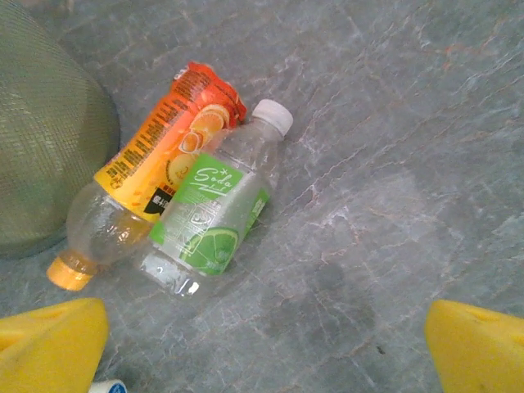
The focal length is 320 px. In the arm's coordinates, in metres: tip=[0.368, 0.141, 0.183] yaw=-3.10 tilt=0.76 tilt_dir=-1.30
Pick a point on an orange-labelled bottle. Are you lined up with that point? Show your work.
Orange-labelled bottle: at (155, 176)
Spot straight below the gripper: (311, 296)
Offset right in the image ≈ -0.108 m
Offset up in the image ≈ 0.087 m
Image right, in the arm's axes = (cos(yaw), sin(yaw)) = (cos(-3.10), sin(-3.10)) = (-0.999, -0.042)
Image up, in the arm's axes = (-sin(yaw), cos(yaw)) = (0.042, -0.999)
Move = offset right × image right + offset up × image up = -0.108 × (-0.999, -0.042) + 0.087 × (0.042, -0.999) = (0.112, -0.082) m
New position = tip + move = (0.368, 0.141) + (0.112, -0.082) = (0.480, 0.059) m
Distance to move = √(0.112² + (-0.082)²) = 0.139 m
Lined up (within 0.02 m)? 0.139 ≥ 0.02, so no
